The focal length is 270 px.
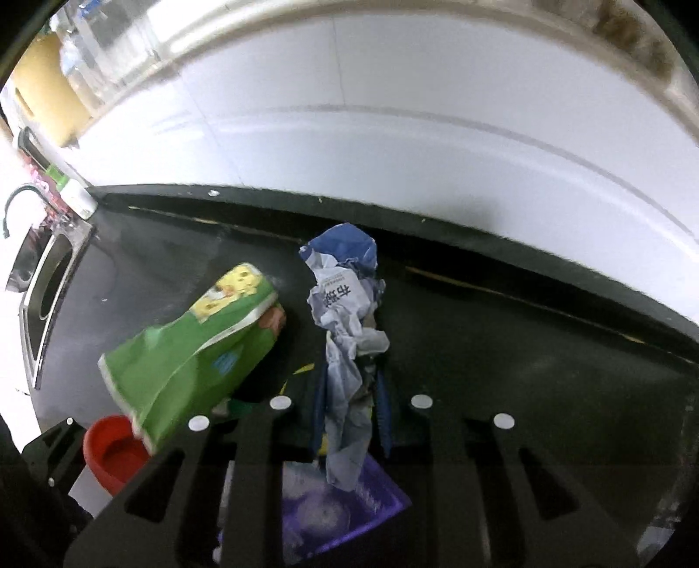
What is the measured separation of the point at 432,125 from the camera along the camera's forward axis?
10.5cm

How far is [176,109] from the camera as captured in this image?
136mm

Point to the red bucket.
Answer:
(114,450)

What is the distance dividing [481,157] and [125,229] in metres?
0.46

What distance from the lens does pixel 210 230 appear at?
250mm

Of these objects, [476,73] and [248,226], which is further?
[248,226]

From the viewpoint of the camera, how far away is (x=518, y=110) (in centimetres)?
7.7

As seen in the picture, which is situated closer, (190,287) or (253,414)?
(253,414)

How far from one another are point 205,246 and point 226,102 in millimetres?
154

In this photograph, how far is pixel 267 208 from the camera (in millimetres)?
196

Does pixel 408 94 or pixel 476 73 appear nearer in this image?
pixel 476 73

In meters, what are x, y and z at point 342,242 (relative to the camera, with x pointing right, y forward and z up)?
(-0.005, 0.143, 0.023)

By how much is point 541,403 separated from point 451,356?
0.08 m

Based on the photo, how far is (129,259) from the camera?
0.26m

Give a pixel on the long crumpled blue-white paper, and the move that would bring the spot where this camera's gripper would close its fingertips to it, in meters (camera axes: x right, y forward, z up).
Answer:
(350, 328), offset (-0.002, -0.015, 0.018)

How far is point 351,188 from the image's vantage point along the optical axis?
0.17 m

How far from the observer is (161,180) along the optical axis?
0.24m

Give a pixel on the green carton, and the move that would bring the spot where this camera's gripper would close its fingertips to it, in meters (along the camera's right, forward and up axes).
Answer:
(197, 350), offset (-0.090, 0.003, 0.000)

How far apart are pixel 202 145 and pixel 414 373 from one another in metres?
0.23

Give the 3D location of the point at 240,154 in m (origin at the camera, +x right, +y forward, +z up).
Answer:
(-0.083, 0.172, 0.099)
